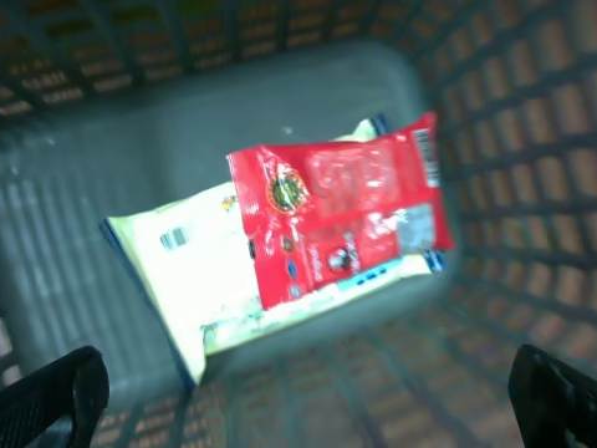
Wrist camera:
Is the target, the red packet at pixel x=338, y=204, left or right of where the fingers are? right
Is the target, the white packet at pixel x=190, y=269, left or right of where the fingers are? left
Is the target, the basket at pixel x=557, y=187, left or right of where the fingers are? right
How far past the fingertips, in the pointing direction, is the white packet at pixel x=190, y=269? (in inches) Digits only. 6.7
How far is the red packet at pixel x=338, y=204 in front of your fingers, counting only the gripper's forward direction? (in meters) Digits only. 0.193
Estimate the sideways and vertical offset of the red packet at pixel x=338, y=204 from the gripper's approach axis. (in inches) 0.8 to the right / 1.6 down
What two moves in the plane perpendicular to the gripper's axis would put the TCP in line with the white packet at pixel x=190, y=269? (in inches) 3.3 to the left / 3.2 down
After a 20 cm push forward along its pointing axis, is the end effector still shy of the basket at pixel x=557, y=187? no
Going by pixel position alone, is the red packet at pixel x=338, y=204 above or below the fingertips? above
